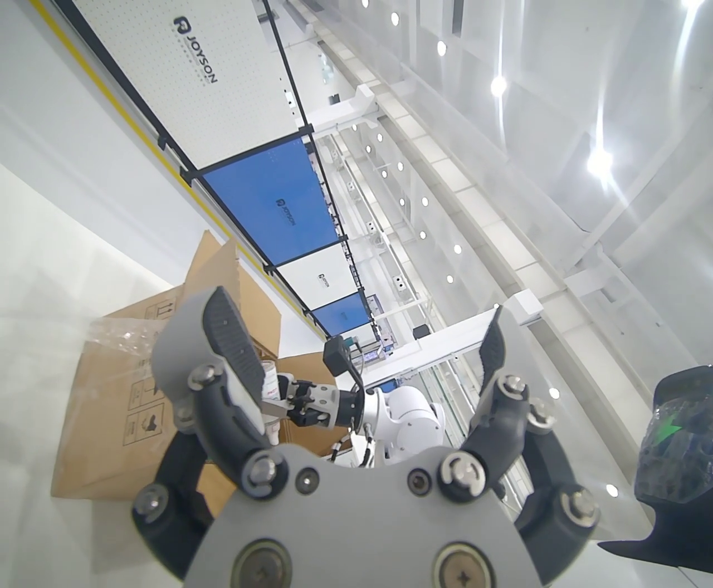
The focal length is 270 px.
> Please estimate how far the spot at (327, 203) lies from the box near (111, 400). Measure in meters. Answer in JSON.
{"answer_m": 2.94}
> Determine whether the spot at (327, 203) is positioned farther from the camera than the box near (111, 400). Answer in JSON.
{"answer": true}
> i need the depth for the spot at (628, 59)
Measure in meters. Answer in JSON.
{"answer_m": 3.09}
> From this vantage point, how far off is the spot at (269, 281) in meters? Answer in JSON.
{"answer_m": 3.51}
